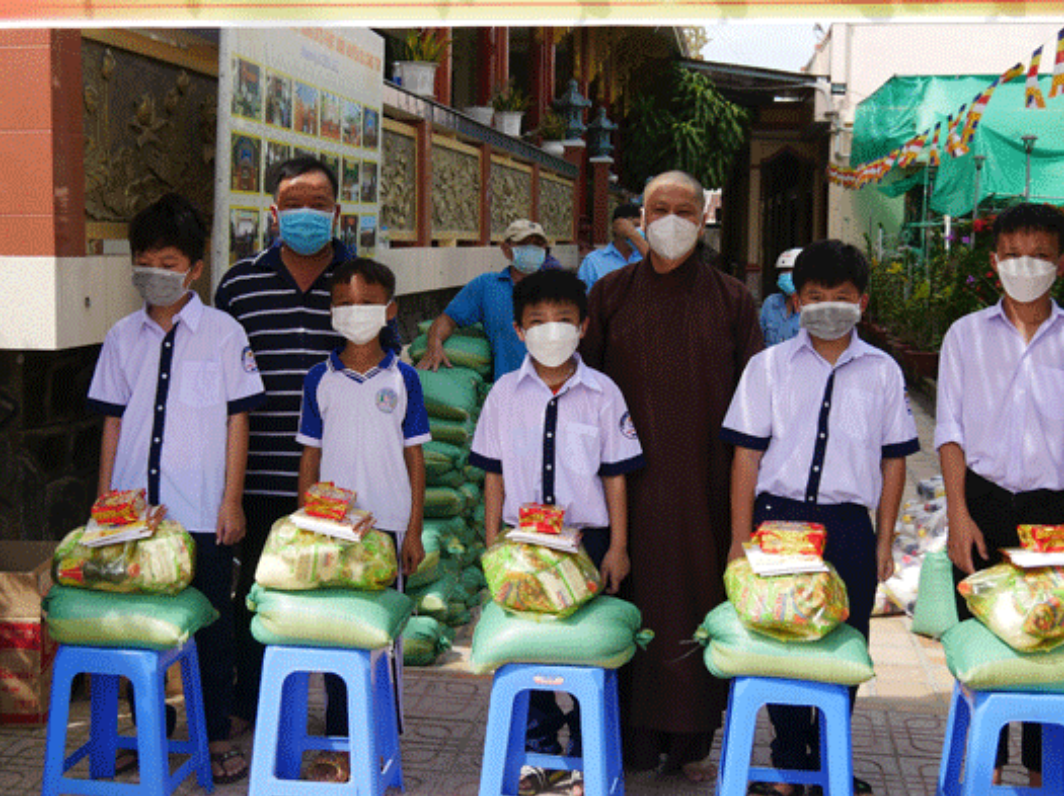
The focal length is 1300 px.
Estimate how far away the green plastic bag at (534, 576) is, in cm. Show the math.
Edges: (482, 567), (601, 587)
Actual size ~ 28.7 cm
Size in pixels = sqrt((601 - 482)**2 + (587 - 567)**2) = 121 px
Depth = focal length * actual size / size in pixels = 1300 * 28.7 / 121 = 308.3 cm
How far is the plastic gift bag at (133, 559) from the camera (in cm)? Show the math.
Edges: (53, 556), (195, 556)
Actual size ~ 36.1 cm
Size in pixels = 195 - 53 = 142 px
Depth = focal length * actual size / size in pixels = 1300 * 36.1 / 142 = 330.5 cm
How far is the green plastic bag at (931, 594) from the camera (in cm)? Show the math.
Edges: (934, 551), (934, 639)
Actual size ~ 36.2 cm
Size in pixels = 639 - 551 = 88 px
Depth = focal length * actual size / size in pixels = 1300 * 36.2 / 88 = 534.8 cm
